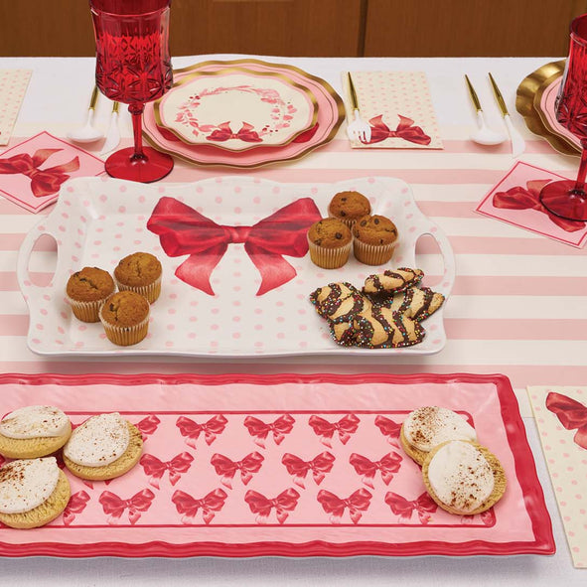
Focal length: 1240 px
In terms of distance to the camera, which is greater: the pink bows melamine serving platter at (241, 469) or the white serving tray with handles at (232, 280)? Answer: the white serving tray with handles
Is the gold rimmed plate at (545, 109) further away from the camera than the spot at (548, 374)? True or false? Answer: true
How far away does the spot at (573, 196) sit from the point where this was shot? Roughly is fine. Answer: roughly 1.3 metres
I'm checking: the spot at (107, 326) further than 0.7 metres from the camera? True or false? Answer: true
